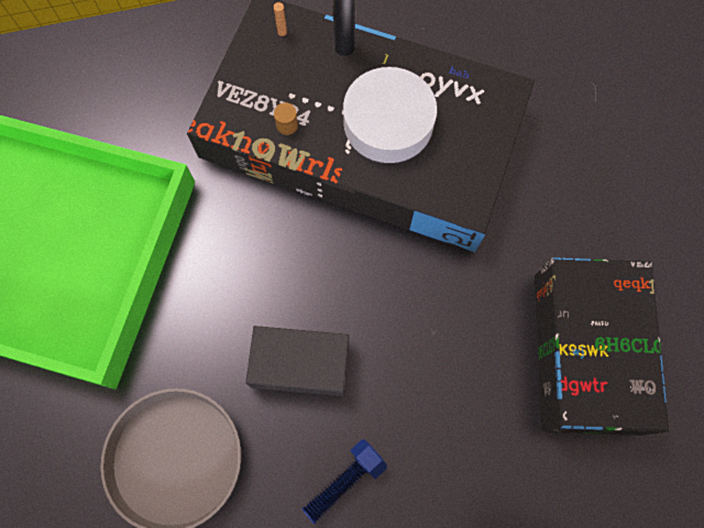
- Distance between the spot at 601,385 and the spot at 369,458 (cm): 9
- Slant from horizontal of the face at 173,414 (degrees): 0
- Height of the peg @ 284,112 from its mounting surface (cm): 1
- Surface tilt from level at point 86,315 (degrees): 0
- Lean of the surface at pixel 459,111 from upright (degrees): 90
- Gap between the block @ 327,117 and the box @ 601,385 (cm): 3
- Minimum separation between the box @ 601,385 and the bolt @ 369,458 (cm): 6
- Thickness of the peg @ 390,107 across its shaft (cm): 4
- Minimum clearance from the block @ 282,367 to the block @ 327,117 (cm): 5
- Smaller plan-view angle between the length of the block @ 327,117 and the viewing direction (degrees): 71
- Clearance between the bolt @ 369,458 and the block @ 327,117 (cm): 9
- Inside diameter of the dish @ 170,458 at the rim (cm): 5
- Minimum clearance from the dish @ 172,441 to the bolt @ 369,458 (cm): 3
